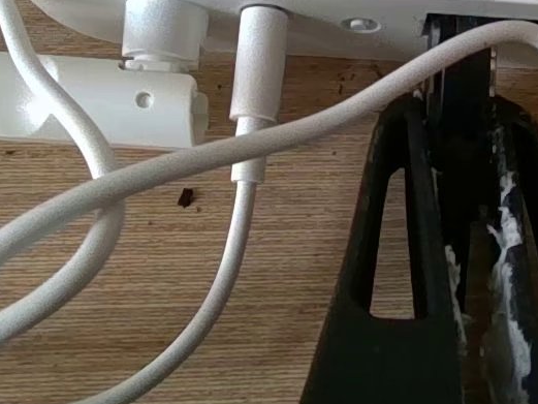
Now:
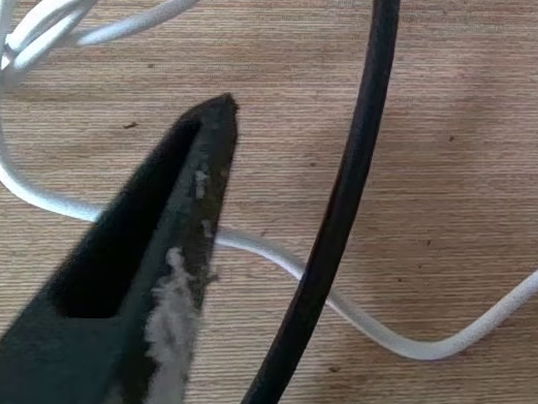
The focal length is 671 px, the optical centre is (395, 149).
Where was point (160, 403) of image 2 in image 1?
on the gripper
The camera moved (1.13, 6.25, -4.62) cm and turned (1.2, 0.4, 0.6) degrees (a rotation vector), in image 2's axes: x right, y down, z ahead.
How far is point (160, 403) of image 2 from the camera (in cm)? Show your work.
Same point in image 1: it moves with the camera, so can't triangulate
Estimated depth ≈ 7.5 cm
